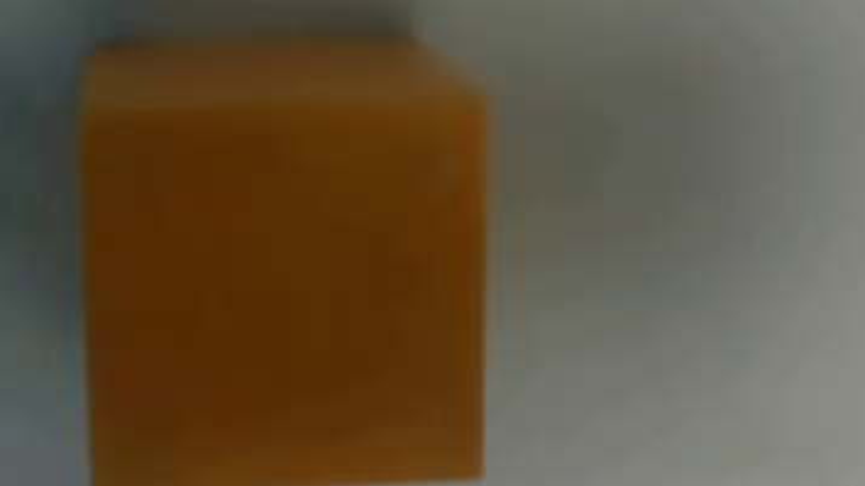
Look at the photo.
1. Test: the orange block width greater than 2.1 cm?
A. No
B. Yes
B
2. If I'm looking through this camera, how far away is the orange block?
A. 16 cm
B. 28 cm
A
